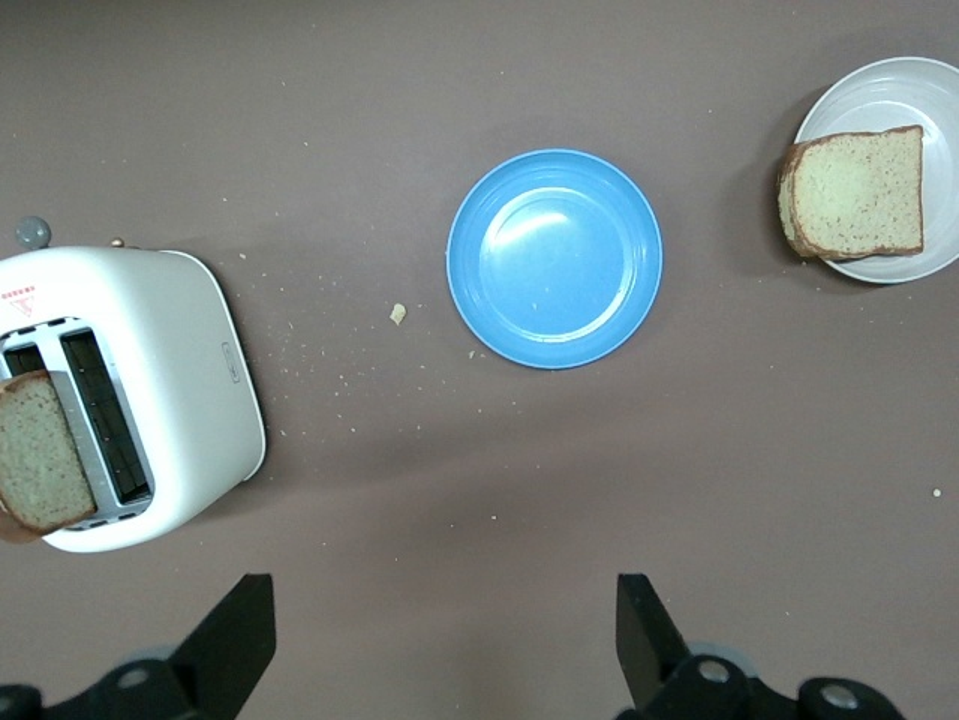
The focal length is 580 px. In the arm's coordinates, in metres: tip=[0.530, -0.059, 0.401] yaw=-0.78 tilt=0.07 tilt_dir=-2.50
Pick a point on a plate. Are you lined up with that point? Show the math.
Plate: at (555, 251)
Spot straight below the gripper: (478, 362)
Offset right in the picture ~ 0.073 m
Offset up in the picture ~ 0.105 m
Picture right, in the arm's axes = (cos(yaw), sin(yaw)) = (cos(-0.78), sin(-0.78)) = (0.711, -0.703)
Picture up, in the arm's axes = (-sin(yaw), cos(yaw)) = (0.703, 0.711)
Move = offset right * picture right + offset up * picture up = 0.073 * (0.711, -0.703) + 0.105 * (0.703, 0.711) = (0.126, 0.023) m
New position = tip + move = (0.530, -0.059) + (0.126, 0.023) = (0.656, -0.036) m
Length of the move = sqrt(0.126**2 + 0.023**2) = 0.128 m
Lined up (within 0.02 m)? 0.128 >= 0.02, so no
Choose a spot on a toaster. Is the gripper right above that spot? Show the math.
Toaster: at (128, 326)
Spot straight below the gripper: (478, 362)
Offset right in the picture ~ -0.242 m
Offset up in the picture ~ 0.054 m
Picture right, in the arm's axes = (cos(yaw), sin(yaw)) = (cos(-0.78), sin(-0.78)) = (0.711, -0.703)
Picture up, in the arm's axes = (-sin(yaw), cos(yaw)) = (0.703, 0.711)
Move = offset right * picture right + offset up * picture up = -0.242 * (0.711, -0.703) + 0.054 * (0.703, 0.711) = (-0.134, 0.209) m
New position = tip + move = (0.530, -0.059) + (-0.134, 0.209) = (0.396, 0.150) m
Length of the move = sqrt((-0.134)**2 + 0.209**2) = 0.248 m
Lined up (within 0.02 m)? 0.248 >= 0.02, so no
